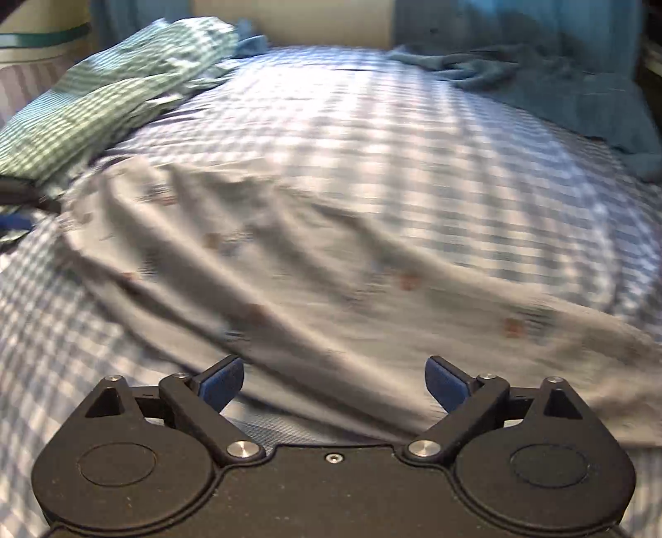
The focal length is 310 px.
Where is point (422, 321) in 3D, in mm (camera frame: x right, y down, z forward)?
(74, 30, 254)

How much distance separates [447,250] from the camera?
1.018 feet

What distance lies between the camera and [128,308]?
0.26 m

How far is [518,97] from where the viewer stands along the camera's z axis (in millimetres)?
623

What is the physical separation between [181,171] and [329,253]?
0.22 meters

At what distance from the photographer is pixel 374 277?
267 mm

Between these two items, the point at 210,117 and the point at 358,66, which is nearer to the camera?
the point at 210,117

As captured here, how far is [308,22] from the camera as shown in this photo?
2.695 feet

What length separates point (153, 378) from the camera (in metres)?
0.22

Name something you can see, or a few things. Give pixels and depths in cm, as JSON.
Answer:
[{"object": "pants", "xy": [314, 257], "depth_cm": 27.4}]

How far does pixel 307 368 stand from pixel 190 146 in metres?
0.44

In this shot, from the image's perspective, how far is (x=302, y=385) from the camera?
0.726ft

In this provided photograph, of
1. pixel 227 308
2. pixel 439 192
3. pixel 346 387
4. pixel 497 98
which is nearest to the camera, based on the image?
pixel 346 387

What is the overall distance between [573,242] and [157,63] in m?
0.86

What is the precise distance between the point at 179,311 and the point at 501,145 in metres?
0.57

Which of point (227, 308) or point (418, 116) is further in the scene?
point (418, 116)

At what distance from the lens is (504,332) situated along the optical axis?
9.20 inches

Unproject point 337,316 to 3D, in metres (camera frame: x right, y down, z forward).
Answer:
(0.002, 0.025, 0.259)
